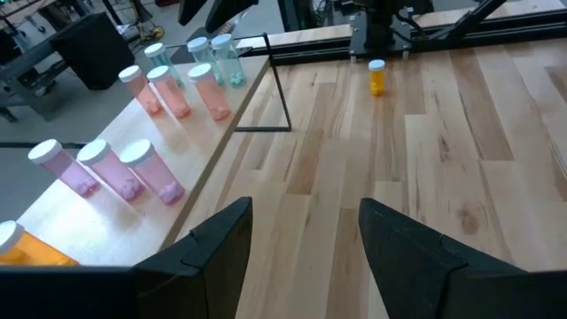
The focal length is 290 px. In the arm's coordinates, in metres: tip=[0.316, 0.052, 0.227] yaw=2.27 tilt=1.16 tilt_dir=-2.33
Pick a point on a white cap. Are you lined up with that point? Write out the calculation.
White cap: at (46, 150)
Spot straight below the gripper: below the image
Error right in the image ≈ -0.242 m
Error up in the image ≈ 0.126 m
Image right, in the arm's axes = (cos(yaw), sin(yaw)) = (cos(2.27), sin(2.27)) = (-0.644, 0.765)
Image up, in the arm's axes = (-sin(yaw), cos(yaw)) = (-0.765, -0.644)
Move = error right × image right + error up × image up = -0.242 × (-0.644, 0.765) + 0.126 × (-0.765, -0.644) = (0.059, -0.266) m
Goal = tip + move = (0.316, 0.052) + (0.059, -0.266) = (0.375, -0.214) m
Distance to move = √(0.059² + (-0.266)²) = 0.272 m
Lined up (within 0.02 m)? 0.272 ≥ 0.02, so no
